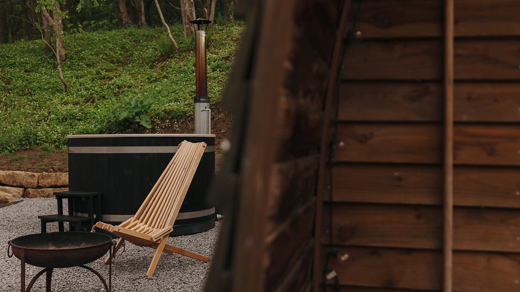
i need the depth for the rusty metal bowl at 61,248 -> 476.6 centimetres
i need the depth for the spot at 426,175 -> 389.4 centimetres
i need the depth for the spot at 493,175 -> 389.9 centimetres
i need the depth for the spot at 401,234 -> 390.8 centimetres
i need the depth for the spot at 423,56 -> 387.6 centimetres
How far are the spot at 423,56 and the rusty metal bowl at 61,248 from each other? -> 285.9 centimetres
